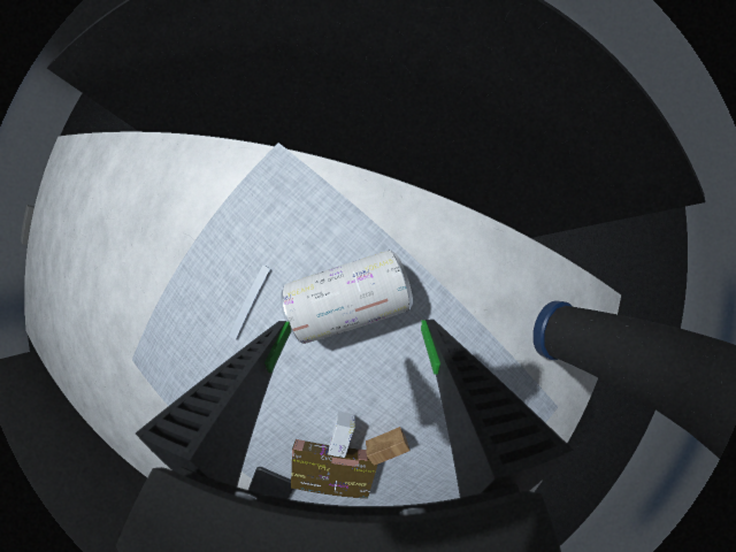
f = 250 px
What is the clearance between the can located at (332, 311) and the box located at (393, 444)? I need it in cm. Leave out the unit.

16

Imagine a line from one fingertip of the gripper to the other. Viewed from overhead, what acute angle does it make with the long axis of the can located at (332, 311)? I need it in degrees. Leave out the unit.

17

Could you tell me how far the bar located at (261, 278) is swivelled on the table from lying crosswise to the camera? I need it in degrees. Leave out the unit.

60

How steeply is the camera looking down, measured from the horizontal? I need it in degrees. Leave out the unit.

87

